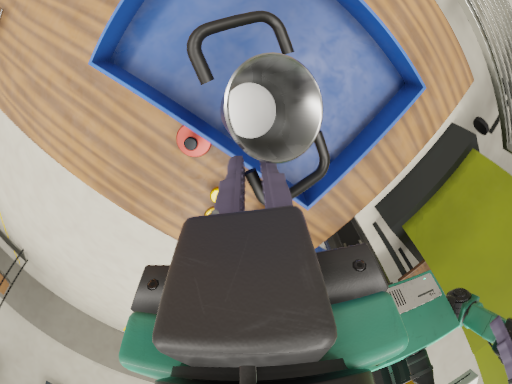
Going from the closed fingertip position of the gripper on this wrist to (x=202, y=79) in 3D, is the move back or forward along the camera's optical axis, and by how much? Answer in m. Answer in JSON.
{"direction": "back", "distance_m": 0.052}

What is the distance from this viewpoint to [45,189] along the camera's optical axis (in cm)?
131.7

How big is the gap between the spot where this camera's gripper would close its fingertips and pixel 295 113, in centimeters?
5.8

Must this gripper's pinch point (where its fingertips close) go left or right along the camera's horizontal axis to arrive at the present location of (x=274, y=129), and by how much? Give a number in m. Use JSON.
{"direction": "right", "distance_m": 0.020}

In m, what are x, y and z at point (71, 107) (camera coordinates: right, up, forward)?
(-0.445, 0.204, 0.324)

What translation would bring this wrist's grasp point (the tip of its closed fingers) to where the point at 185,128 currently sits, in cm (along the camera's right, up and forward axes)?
(-13.5, 10.1, 20.8)

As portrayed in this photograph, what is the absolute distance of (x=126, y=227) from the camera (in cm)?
156.8

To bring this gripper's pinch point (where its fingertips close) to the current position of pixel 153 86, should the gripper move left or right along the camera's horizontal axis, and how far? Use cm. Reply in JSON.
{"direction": "left", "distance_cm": 19.1}

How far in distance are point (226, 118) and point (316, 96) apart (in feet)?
0.25

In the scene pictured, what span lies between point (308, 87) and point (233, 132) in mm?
74

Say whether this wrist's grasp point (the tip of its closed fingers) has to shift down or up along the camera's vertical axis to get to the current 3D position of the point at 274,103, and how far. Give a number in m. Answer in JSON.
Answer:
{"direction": "up", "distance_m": 0.060}

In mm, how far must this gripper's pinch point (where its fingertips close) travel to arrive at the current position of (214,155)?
269

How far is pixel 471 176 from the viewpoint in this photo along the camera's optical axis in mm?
866

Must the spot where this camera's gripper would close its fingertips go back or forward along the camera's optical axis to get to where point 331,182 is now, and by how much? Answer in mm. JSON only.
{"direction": "forward", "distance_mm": 216}

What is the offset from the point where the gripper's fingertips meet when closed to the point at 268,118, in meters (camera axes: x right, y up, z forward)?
(0.015, 0.045, 0.018)

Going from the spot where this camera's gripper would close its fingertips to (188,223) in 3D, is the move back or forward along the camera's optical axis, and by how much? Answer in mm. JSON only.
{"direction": "back", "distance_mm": 117}

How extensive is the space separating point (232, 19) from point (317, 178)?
14.5 cm

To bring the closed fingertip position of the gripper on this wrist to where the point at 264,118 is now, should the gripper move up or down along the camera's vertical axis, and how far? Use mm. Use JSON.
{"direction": "up", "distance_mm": 45}

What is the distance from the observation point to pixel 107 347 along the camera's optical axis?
3.00 m

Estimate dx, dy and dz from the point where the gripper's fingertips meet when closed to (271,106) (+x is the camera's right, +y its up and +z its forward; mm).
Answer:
(18, 57, 15)
